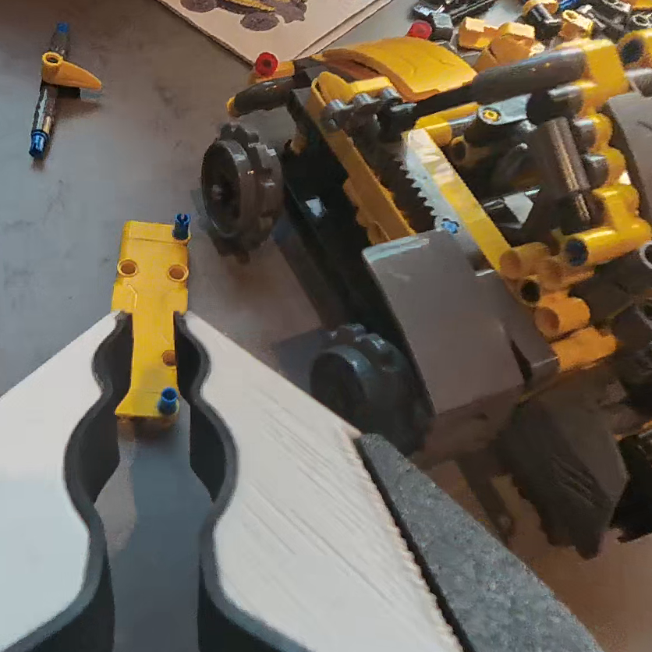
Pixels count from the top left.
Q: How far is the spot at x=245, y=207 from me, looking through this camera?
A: 19.8cm
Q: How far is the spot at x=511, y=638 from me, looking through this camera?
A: 7.3cm
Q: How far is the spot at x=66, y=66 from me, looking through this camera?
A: 22.7cm
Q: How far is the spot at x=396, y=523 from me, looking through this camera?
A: 8.5cm
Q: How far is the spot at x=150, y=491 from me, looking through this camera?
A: 16.9cm
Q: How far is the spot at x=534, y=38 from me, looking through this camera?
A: 33.6cm
